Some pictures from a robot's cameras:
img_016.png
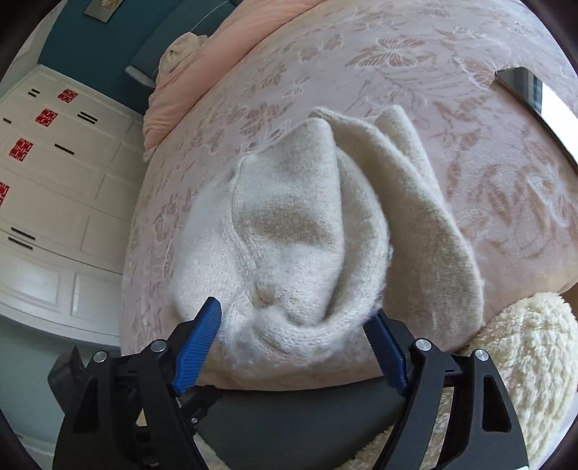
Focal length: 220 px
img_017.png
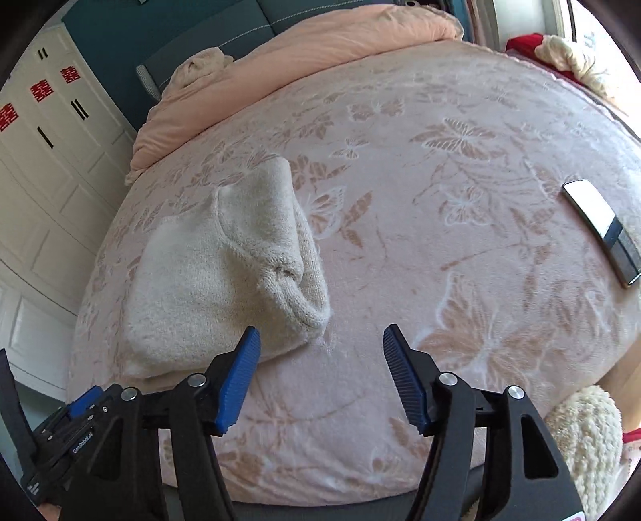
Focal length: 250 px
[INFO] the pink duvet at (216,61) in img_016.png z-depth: 0.673 metres
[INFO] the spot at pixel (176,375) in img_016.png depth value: 0.062 metres
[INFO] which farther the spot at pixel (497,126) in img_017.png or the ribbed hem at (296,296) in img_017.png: the spot at pixel (497,126) in img_017.png
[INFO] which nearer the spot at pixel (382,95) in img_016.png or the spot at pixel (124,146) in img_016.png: the spot at pixel (382,95) in img_016.png
